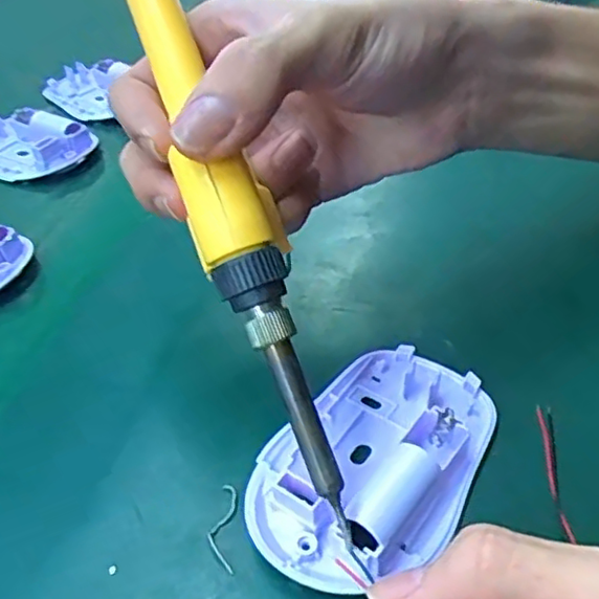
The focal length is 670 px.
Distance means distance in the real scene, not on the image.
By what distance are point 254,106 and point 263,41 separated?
0.016 m

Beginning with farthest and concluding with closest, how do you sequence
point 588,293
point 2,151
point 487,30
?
point 2,151 → point 588,293 → point 487,30

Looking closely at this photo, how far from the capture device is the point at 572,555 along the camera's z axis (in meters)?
0.147

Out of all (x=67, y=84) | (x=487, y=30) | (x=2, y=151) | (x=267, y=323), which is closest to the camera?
(x=267, y=323)

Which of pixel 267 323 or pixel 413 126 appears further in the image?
pixel 413 126

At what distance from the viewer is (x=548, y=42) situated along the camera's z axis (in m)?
0.235

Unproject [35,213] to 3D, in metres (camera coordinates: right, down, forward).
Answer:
(-0.142, -0.046, 0.353)

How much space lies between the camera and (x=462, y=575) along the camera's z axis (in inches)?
5.85

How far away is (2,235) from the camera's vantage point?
0.307 metres

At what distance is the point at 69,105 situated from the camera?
0.432 m

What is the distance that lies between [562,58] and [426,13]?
66 mm

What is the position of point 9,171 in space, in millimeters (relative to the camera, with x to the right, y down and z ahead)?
(-167, -74, 377)

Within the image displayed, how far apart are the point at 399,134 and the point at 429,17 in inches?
1.60

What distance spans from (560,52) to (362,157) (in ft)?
0.259

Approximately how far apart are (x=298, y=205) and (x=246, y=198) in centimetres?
5.0

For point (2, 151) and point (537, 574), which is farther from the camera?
point (2, 151)

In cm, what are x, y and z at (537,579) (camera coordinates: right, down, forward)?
(5.1, 6.0, 14.4)

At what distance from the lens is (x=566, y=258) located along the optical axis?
12.68 inches

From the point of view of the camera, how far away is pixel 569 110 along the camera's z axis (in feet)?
0.820

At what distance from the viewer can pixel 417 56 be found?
7.89 inches

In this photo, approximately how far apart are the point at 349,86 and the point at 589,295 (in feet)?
0.584

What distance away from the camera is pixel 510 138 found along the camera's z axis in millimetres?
251
